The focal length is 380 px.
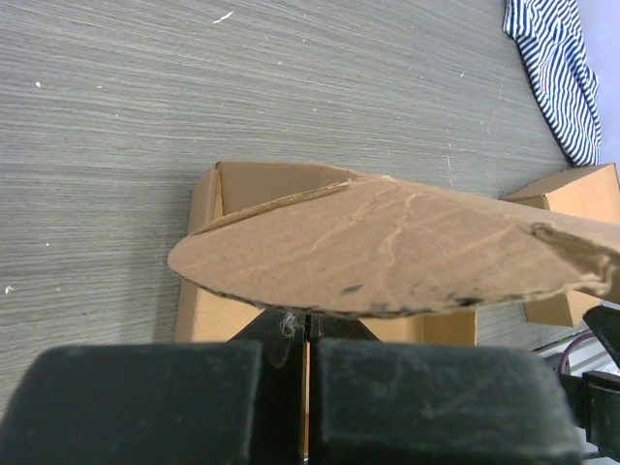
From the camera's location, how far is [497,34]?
578 mm

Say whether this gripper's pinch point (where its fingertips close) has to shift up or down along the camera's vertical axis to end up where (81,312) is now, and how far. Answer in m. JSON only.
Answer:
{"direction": "down", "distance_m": 0.035}

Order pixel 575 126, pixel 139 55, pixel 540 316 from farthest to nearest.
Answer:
pixel 575 126 > pixel 540 316 > pixel 139 55

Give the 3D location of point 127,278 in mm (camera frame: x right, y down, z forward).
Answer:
(-131, 31, 270)

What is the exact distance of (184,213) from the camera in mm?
296

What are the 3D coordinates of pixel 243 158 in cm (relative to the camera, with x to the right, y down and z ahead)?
(-5.8, -6.6, 32.7)

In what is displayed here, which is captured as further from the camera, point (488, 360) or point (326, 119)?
point (326, 119)

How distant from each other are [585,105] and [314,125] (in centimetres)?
58.7

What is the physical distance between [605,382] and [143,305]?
20.01 inches

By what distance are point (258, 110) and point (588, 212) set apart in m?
0.517

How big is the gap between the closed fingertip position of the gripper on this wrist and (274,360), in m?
0.106

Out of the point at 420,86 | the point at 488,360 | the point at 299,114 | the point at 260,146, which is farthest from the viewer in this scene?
the point at 420,86

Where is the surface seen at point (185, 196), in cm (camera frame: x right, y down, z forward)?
(-9.8, -3.0, 29.8)

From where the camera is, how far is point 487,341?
0.493m

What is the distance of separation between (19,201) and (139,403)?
27.2 cm

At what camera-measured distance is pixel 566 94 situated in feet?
2.117

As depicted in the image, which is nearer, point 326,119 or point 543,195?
point 326,119

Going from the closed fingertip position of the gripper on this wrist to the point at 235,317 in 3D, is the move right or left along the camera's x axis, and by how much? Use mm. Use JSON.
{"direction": "left", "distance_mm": 58}

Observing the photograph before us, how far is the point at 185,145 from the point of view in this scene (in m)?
0.301

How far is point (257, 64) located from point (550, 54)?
557mm

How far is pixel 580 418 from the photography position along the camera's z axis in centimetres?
44.8

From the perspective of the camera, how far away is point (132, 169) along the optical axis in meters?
0.278

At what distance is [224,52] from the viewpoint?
32.7 cm

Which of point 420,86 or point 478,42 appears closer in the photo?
point 420,86

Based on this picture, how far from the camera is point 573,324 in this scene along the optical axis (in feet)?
1.625

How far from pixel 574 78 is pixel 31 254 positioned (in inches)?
32.22

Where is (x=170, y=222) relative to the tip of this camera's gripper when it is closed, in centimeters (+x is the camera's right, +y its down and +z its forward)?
(-10.5, -2.6, 14.1)
